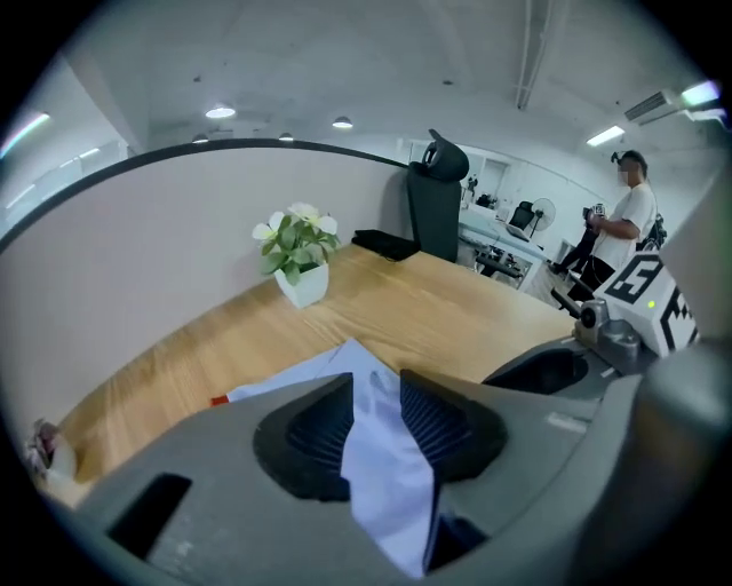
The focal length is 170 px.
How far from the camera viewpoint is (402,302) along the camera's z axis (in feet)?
0.99

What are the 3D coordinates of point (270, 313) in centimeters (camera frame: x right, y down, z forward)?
(-15.8, 3.7, 24.6)

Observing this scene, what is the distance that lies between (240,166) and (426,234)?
58.0 cm

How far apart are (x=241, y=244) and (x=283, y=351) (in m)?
0.19

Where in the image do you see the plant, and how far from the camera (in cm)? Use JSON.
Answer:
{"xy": [297, 256], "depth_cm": 19.8}

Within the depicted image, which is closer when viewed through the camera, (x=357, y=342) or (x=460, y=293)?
(x=357, y=342)

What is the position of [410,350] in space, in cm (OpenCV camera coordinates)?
(5.1, 8.2, 22.0)

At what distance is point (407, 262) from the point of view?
43.5 centimetres

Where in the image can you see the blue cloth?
(382, 458)

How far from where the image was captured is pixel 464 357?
0.22 metres

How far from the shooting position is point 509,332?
260mm

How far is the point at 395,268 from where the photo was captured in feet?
1.32

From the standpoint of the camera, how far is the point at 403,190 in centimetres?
62.1

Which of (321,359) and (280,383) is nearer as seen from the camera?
(280,383)

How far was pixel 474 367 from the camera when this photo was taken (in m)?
0.20

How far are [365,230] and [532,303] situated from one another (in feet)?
1.67

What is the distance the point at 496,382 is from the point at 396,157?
5704 millimetres

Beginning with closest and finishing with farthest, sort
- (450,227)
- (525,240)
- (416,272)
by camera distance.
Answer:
1. (416,272)
2. (450,227)
3. (525,240)

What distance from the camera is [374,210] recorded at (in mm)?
523
